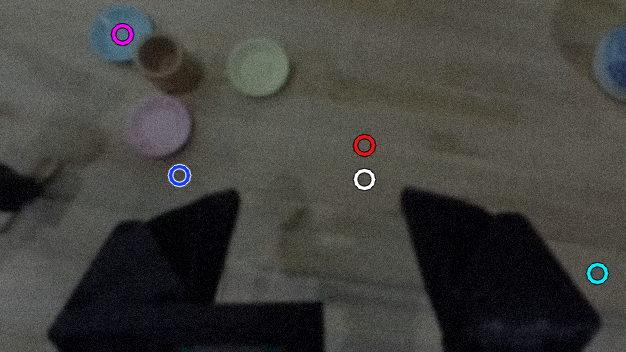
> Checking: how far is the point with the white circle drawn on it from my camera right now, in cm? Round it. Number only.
45
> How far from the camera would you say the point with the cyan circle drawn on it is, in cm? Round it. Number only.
44
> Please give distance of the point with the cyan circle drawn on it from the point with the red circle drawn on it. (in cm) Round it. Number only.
33
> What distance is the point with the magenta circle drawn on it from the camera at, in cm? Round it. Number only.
47
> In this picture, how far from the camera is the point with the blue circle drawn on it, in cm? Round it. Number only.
45
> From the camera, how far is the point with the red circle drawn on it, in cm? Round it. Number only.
46
